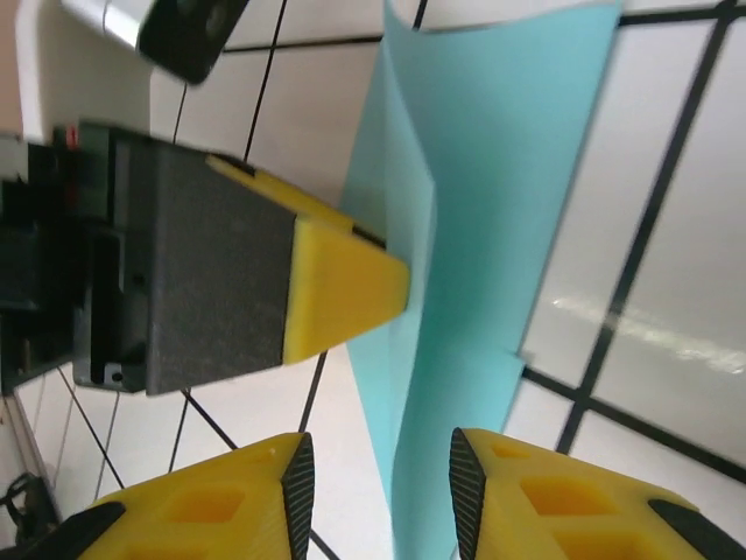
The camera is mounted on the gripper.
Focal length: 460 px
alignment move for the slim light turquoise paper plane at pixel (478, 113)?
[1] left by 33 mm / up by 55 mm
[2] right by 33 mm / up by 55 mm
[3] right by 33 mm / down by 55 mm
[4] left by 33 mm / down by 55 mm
[2]
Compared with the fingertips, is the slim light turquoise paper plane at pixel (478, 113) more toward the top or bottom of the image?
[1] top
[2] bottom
[1]
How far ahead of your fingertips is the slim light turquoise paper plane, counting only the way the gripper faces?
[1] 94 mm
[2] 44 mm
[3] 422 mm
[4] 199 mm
[1]
